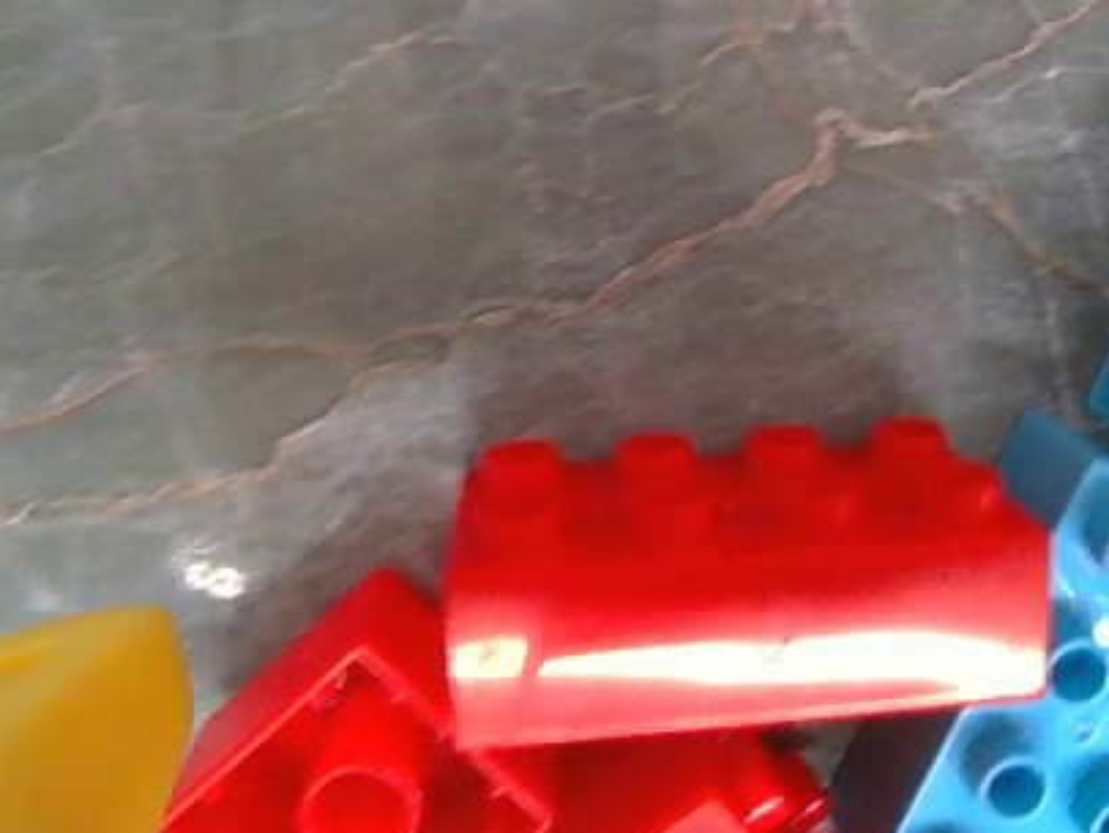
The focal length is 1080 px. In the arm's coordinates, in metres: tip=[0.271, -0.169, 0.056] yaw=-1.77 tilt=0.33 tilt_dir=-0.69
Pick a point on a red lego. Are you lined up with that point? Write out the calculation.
Red lego: at (793, 577)
Where the gripper would land: (653, 586)
Gap right in the picture ≈ 0.014 m
Gap up in the picture ≈ 0.000 m
Picture right, in the arm's axes = (cos(yaw), sin(yaw)) = (cos(-1.77), sin(-1.77)) = (-0.198, -0.980)
Picture up, in the arm's axes = (-sin(yaw), cos(yaw)) = (0.980, -0.198)
Move = gap right × picture right + gap up × picture up = 0.014 × (-0.198, -0.980) + 0.000 × (0.980, -0.198) = (-0.003, -0.014) m
Target = tip + move = (0.271, -0.169) + (-0.003, -0.014) = (0.268, -0.183) m
Distance to move = √((-0.003)² + (-0.014)²) = 0.014 m
Lined up (within 0.02 m)? 0.014 < 0.02, so yes
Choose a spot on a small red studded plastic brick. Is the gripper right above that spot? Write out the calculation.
Small red studded plastic brick: at (678, 823)
Where the gripper would land: (653, 586)
Gap right in the picture ≈ 0.002 m
Gap up in the picture ≈ -0.027 m
Picture right, in the arm's axes = (cos(yaw), sin(yaw)) = (cos(-1.77), sin(-1.77)) = (-0.198, -0.980)
Picture up, in the arm's axes = (-sin(yaw), cos(yaw)) = (0.980, -0.198)
Move = gap right × picture right + gap up × picture up = 0.002 × (-0.198, -0.980) + (-0.027) × (0.980, -0.198) = (-0.027, 0.003) m
Target = tip + move = (0.271, -0.169) + (-0.027, 0.003) = (0.244, -0.166) m
Distance to move = √((-0.027)² + 0.003²) = 0.027 m
Lined up (within 0.02 m)? 0.027 ≥ 0.02, so no
